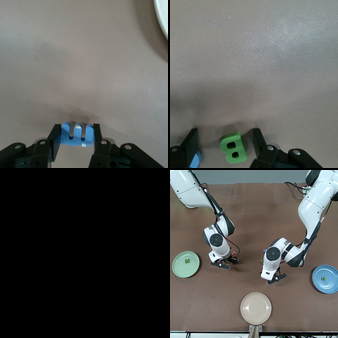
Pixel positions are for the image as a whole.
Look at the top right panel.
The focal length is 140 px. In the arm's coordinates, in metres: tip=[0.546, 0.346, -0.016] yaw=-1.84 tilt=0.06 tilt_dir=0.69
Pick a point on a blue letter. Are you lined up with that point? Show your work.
Blue letter: pixel (195, 160)
Where the gripper would land: (225, 133)
Offset right in the image ≈ -0.032 m
Offset up in the image ≈ -0.022 m
Image right, in the arm's axes = (cos(yaw), sin(yaw)) = (cos(-1.84), sin(-1.84)) = (-0.266, -0.964)
Image up, in the arm's axes = (-sin(yaw), cos(yaw)) = (0.964, -0.266)
Move = offset right × image right + offset up × image up = -0.032 × (-0.266, -0.964) + (-0.022) × (0.964, -0.266) = (-0.013, 0.037) m
New position = tip + move = (0.546, 0.346) + (-0.013, 0.037) = (0.533, 0.383) m
Distance to move = √((-0.013)² + 0.037²) = 0.039 m
Lined up (within 0.02 m)? 0.039 ≥ 0.02, so no
